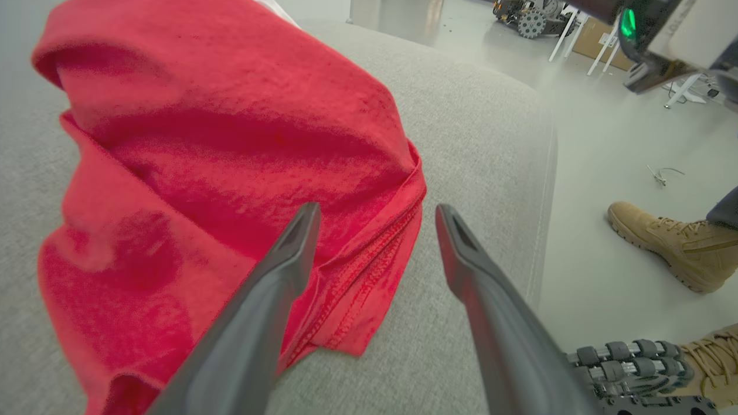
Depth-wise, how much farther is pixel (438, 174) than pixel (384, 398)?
by 10.5 centimeters
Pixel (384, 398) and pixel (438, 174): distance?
About 16.0 centimeters, straight-line.
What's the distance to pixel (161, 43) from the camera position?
Estimated at 9.3 centimeters.
